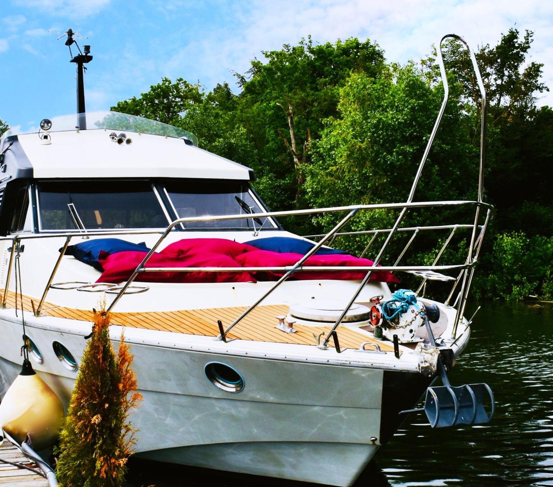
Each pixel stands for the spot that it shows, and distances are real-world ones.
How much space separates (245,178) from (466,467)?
399cm

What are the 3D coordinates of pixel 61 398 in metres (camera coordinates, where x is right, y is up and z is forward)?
(-1.87, -1.35, 5.73)

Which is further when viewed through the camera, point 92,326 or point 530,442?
point 530,442

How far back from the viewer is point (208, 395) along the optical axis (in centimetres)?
461

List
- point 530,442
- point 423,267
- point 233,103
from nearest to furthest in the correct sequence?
point 423,267 < point 530,442 < point 233,103

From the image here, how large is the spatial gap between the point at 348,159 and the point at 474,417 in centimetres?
1964

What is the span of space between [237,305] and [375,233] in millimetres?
1760

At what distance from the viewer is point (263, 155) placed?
3424 cm

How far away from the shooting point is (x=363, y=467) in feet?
14.8

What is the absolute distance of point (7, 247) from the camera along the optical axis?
7.24 m

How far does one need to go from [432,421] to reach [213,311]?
1910 mm

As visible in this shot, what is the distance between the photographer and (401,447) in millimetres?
6684

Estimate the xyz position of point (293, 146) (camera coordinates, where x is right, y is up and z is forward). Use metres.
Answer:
(0.79, 4.63, 31.90)

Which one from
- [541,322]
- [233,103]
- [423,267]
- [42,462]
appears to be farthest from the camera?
[233,103]

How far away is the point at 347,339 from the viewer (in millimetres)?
4554

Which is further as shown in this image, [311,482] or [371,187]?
[371,187]

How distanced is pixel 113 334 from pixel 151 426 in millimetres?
776

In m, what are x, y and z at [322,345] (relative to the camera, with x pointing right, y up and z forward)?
(0.30, -0.66, 4.27)

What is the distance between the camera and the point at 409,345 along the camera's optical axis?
14.6 ft

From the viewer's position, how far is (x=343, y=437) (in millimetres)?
4409

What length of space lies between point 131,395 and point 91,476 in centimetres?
118

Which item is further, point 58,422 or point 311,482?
point 58,422

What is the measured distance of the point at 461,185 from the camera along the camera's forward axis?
943 inches
